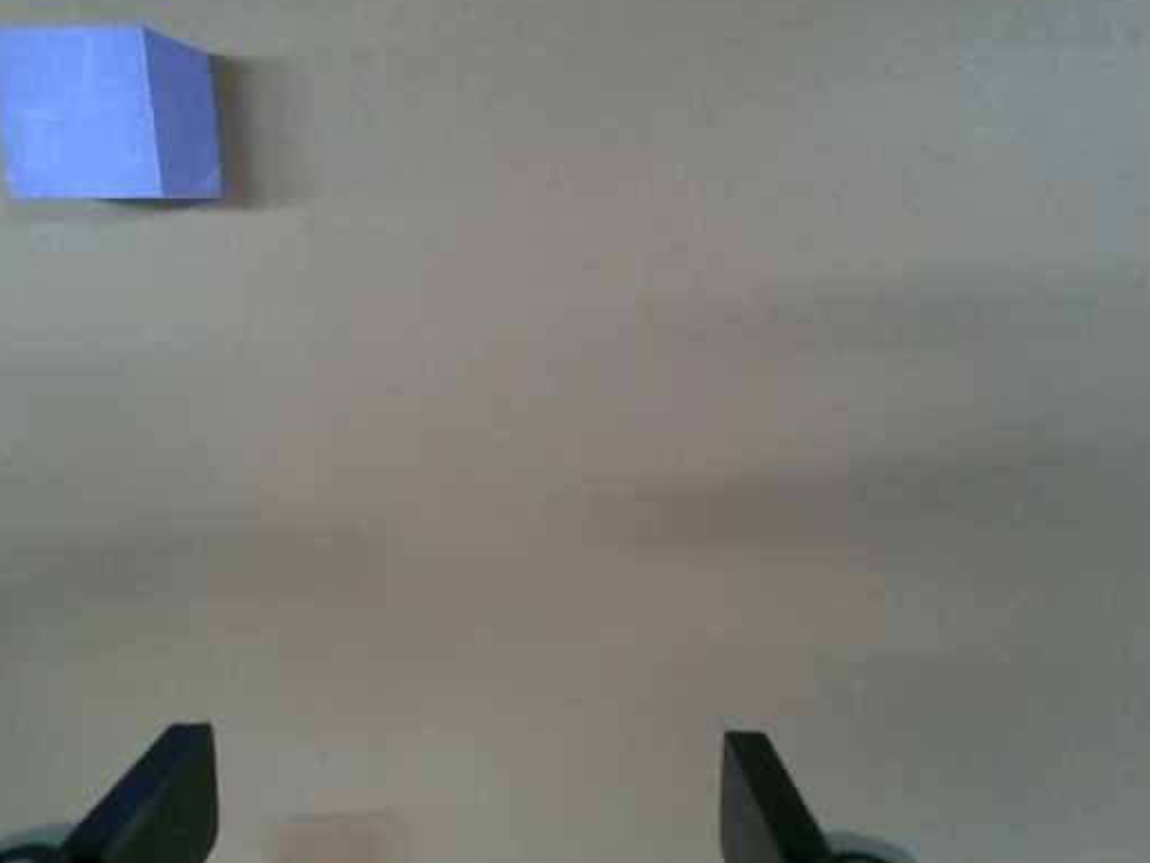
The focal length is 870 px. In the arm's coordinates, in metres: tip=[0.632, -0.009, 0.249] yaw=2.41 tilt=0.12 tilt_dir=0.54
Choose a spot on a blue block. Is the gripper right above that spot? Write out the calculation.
Blue block: pixel (105, 108)
Where the gripper would land: (524, 436)
Offset right in the image: about -0.150 m
Offset up in the image: about 0.142 m
Image right, in the arm's axes = (cos(yaw), sin(yaw)) = (cos(2.41), sin(2.41)) = (-0.744, 0.668)
Image up, in the arm's axes = (-sin(yaw), cos(yaw)) = (-0.668, -0.744)
Move = offset right * image right + offset up * image up = -0.150 * (-0.744, 0.668) + 0.142 * (-0.668, -0.744) = (0.017, -0.206) m
Target = tip + move = (0.632, -0.009) + (0.017, -0.206) = (0.649, -0.215) m
Distance to move = sqrt(0.017^2 + (-0.206)^2) = 0.207 m
Lined up (within 0.02 m)? 0.207 >= 0.02, so no
